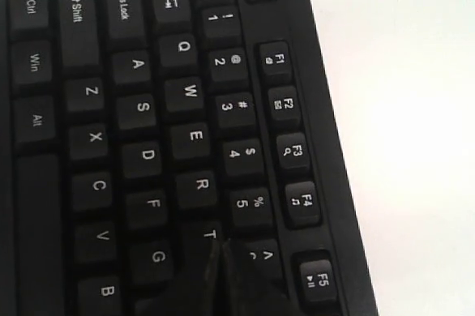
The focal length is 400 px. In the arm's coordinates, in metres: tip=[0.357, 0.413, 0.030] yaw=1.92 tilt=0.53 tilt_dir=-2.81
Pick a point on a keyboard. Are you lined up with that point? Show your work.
Keyboard: at (144, 129)
Spot straight below the gripper: (217, 284)
Offset right in the picture ≈ -0.028 m
Offset up in the picture ≈ 0.057 m
Picture right, in the arm's axes = (cos(yaw), sin(yaw)) = (cos(1.92), sin(1.92)) = (-0.342, 0.940)
Picture up, in the arm's axes = (-sin(yaw), cos(yaw)) = (-0.940, -0.342)
Move = offset right * picture right + offset up * picture up = -0.028 * (-0.342, 0.940) + 0.057 * (-0.940, -0.342) = (-0.044, -0.046) m
New position = tip + move = (0.357, 0.413) + (-0.044, -0.046) = (0.313, 0.367) m
Distance to move = sqrt((-0.044)^2 + (-0.046)^2) = 0.064 m
Lined up (within 0.02 m)? 0.064 >= 0.02, so no
